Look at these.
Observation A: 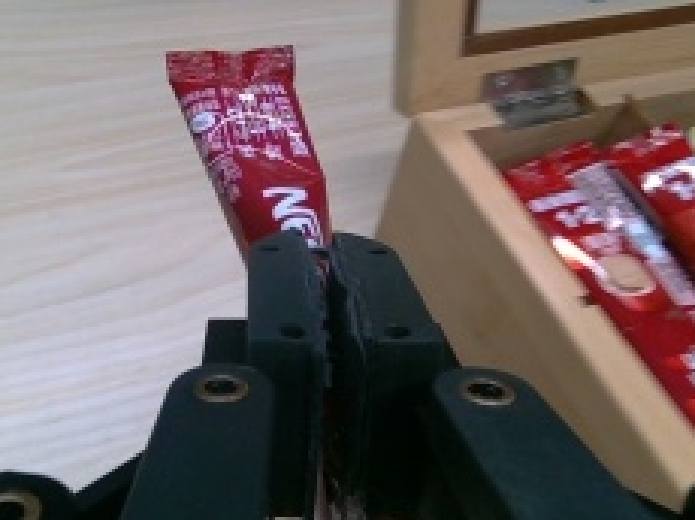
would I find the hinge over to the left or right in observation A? right
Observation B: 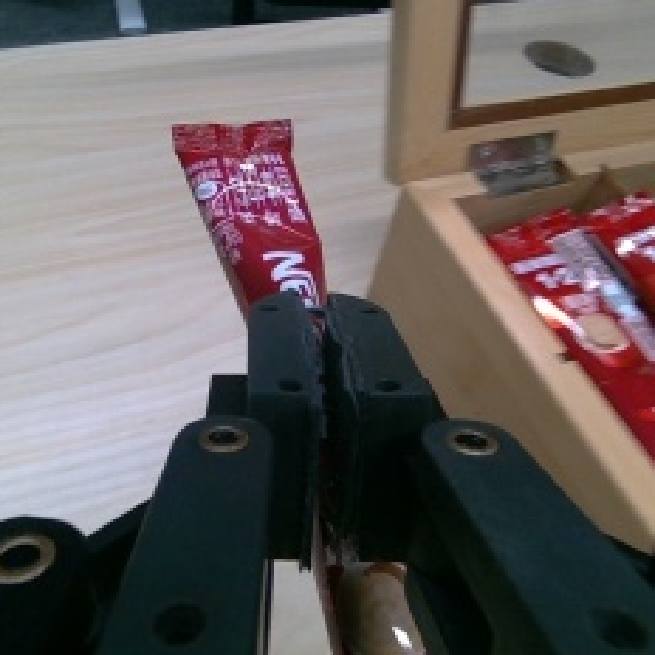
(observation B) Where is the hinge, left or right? right
